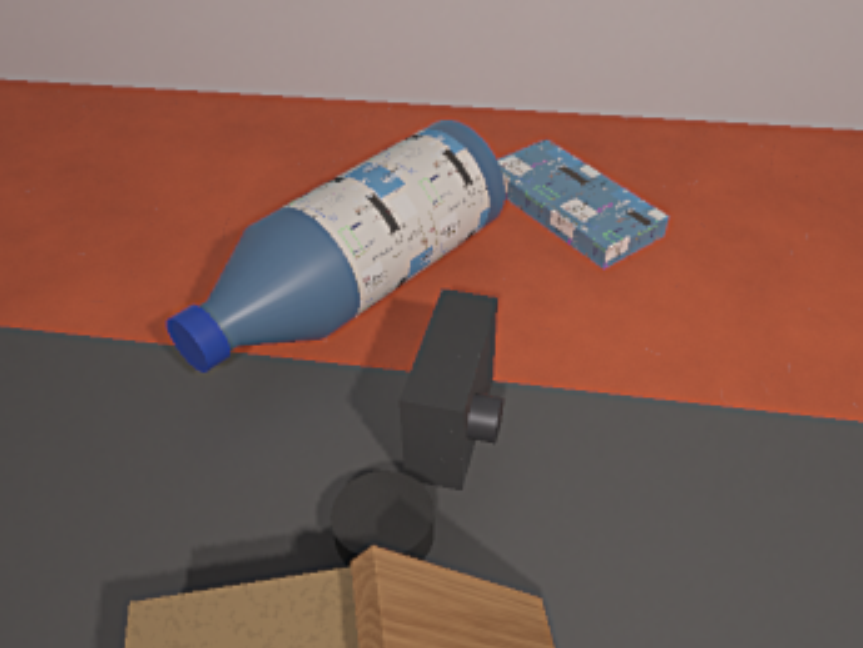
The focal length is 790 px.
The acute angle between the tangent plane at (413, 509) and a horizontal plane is 0°.
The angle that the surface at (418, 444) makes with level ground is 90°.
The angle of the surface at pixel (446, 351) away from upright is 90°.
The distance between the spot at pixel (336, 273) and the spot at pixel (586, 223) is 17 centimetres.
